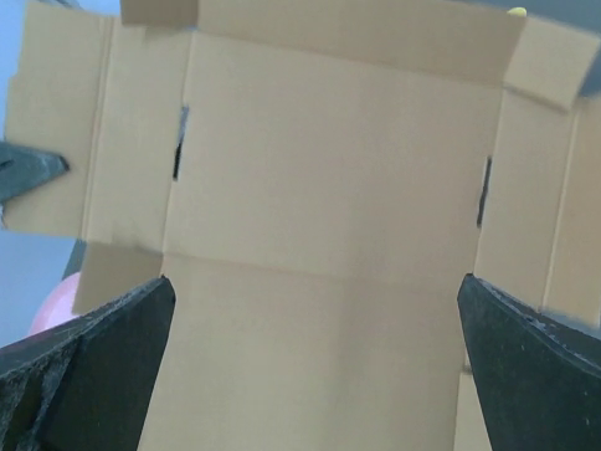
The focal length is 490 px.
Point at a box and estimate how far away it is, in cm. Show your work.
Position in the image: (390, 142)
Edge pixels: (6, 206), (600, 305)
Apparent size = sqrt((600 - 6)^2 + (305 - 206)^2) = 602 px
Actual size: about 44.6 cm
Depth = focal length * actual size / apparent size = 490 * 44.6 / 602 = 36.3 cm
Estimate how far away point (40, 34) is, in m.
0.36
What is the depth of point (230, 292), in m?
0.38
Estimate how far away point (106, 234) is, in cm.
37.8
